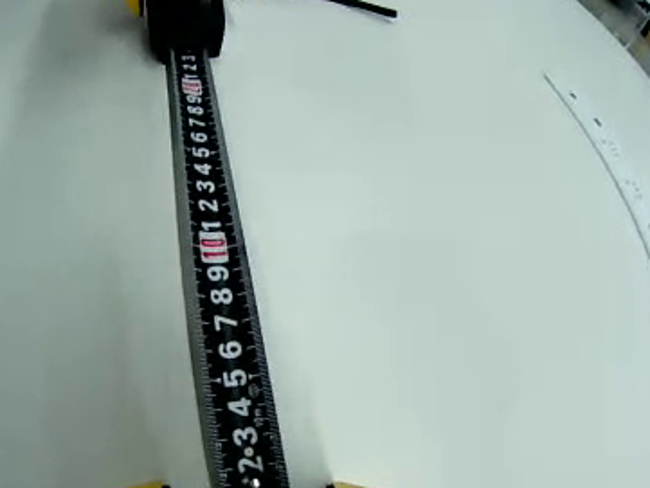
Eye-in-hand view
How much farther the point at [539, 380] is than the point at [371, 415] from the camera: 0.9 inches.
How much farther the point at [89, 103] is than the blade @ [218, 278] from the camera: 1.6 inches.
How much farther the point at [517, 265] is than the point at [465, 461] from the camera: 2.0 inches.
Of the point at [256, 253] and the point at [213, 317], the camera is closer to the point at [213, 317].
